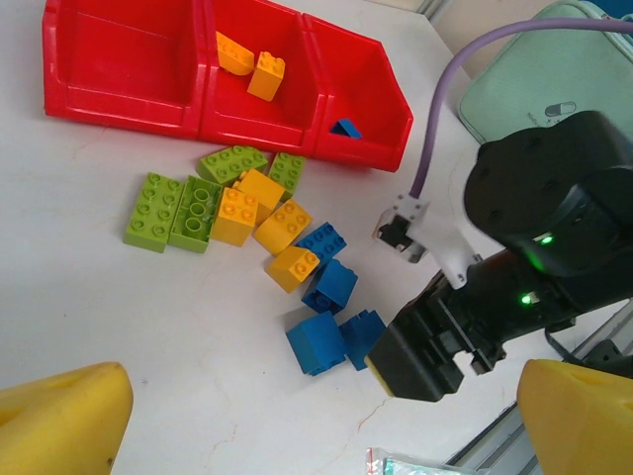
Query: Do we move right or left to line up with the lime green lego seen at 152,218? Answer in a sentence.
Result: To grasp the lime green lego seen at 152,218, the jaws have to slide left.
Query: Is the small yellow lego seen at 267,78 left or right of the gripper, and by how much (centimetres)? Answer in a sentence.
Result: The side-to-side move that centers the gripper on the small yellow lego seen at 267,78 is 6.1cm left.
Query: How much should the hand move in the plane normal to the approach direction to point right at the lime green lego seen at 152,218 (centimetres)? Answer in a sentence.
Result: In the gripper's own frame, pointing the fingers straight at the lime green lego seen at 152,218 calls for a shift of 13.4cm left and 4.9cm down.
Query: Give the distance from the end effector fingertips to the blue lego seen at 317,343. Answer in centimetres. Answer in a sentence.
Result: The blue lego seen at 317,343 lies roughly 22.3cm from the fingertips.
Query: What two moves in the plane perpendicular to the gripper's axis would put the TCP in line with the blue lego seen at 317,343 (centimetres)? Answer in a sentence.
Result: In gripper coordinates, pointing the fingers straight at the blue lego seen at 317,343 calls for a shift of 0.2cm left and 13.9cm down.
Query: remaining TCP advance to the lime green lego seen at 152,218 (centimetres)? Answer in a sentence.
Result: Along where the gripper points, the separation between its tips and the lime green lego seen at 152,218 is 21.5cm.
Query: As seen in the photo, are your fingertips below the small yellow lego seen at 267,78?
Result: Yes.
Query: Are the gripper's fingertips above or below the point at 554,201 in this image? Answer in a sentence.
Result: The gripper's fingertips appear below the point at 554,201 in the image.
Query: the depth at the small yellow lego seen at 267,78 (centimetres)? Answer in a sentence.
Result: The depth of the small yellow lego seen at 267,78 is 44.4cm.
